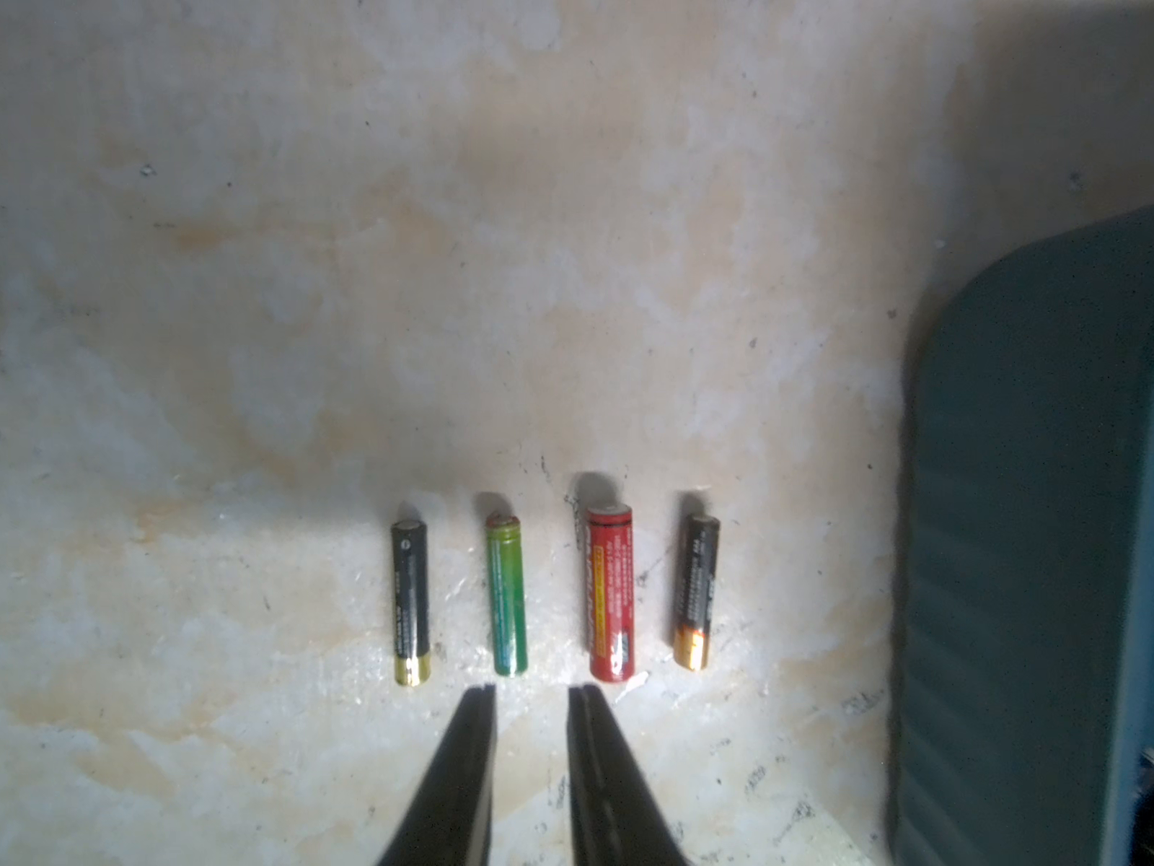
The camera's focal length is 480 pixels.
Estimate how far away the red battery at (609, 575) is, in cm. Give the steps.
True span ≈ 4.8 cm
Opposite edges: (608, 506), (612, 682)
Span in the image = √((612 − 608)² + (682 − 506)²) = 176 px
Distance from the camera = focal length × true span / span in the image = 480 × 4.8 / 176 = 13.1 cm
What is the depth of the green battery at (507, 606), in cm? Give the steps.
True span ≈ 4.4 cm
Opposite edges: (502, 515), (511, 675)
Span in the image = √((511 − 502)² + (675 − 515)²) = 160 px
Distance from the camera = focal length × true span / span in the image = 480 × 4.4 / 160 = 13.2 cm
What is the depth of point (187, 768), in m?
0.143
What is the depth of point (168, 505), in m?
0.134
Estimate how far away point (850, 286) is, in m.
0.144
